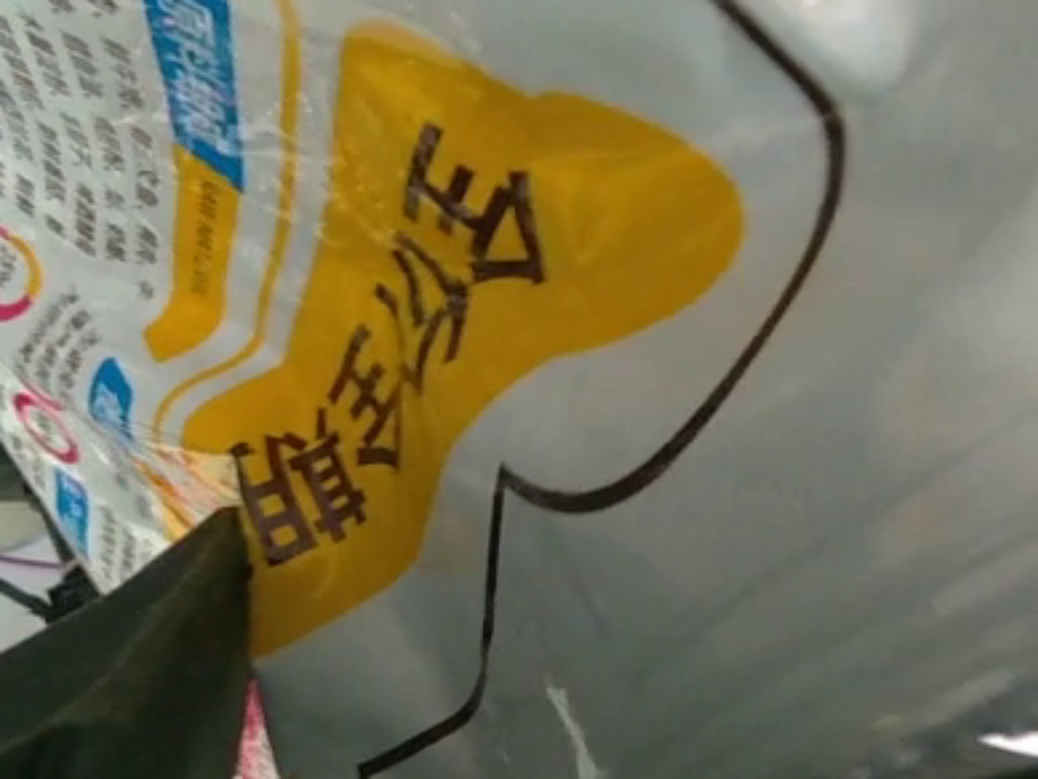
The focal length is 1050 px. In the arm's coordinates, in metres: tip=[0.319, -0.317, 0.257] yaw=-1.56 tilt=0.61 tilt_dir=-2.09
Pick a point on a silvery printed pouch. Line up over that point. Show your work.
Silvery printed pouch: at (711, 318)
Going straight down, the gripper lands: above the picture
Offset right in the picture ≈ 0.018 m
Offset up in the picture ≈ 0.075 m (measured parallel to the ground, though from here the point appears below the landing spot)
Picture right, in the arm's axes = (cos(yaw), sin(yaw)) = (cos(-1.56), sin(-1.56)) = (0.011, -1.000)
Picture up, in the arm's axes = (-sin(yaw), cos(yaw)) = (1.000, 0.011)
Move = offset right × picture right + offset up × picture up = 0.018 × (0.011, -1.000) + 0.075 × (1.000, 0.011) = (0.075, -0.017) m
New position = tip + move = (0.319, -0.317) + (0.075, -0.017) = (0.394, -0.334) m
Distance to move = √(0.075² + (-0.017)²) = 0.077 m
Lined up already (within 0.02 m)? 0.077 ≥ 0.02, so no
